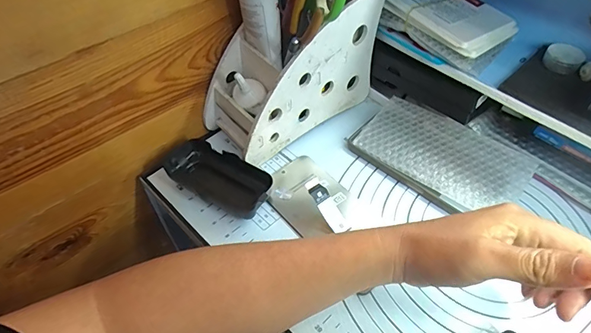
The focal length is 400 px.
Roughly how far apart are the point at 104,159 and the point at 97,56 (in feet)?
0.34

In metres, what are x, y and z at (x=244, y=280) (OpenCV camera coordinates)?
(-0.036, 0.082, 0.292)

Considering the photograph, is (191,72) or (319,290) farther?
(191,72)

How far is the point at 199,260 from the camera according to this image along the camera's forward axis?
0.30 meters

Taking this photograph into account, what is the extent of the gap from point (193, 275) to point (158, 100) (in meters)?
0.18

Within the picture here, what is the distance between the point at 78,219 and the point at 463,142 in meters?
0.40

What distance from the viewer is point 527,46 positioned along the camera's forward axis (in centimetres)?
40.6

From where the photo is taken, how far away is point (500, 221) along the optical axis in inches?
10.12

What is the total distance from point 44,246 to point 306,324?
26.6 cm

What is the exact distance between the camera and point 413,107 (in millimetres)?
456

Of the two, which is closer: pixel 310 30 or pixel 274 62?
pixel 310 30

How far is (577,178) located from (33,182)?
508 millimetres

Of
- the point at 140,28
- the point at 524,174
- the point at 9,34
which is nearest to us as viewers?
the point at 9,34

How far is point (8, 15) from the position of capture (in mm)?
272

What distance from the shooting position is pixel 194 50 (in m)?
0.39

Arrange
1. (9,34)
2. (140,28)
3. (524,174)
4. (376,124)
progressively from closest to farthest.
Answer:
(9,34) → (140,28) → (524,174) → (376,124)

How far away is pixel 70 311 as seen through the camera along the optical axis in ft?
0.92

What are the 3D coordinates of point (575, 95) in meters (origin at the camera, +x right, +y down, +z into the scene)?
(0.259, -0.065, 0.357)

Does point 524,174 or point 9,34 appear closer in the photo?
point 9,34

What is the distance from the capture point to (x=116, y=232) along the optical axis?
0.46 metres

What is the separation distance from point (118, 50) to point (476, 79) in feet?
1.07

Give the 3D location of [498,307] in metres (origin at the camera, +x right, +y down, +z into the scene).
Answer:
(0.173, 0.120, 0.332)

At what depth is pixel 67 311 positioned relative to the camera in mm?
280
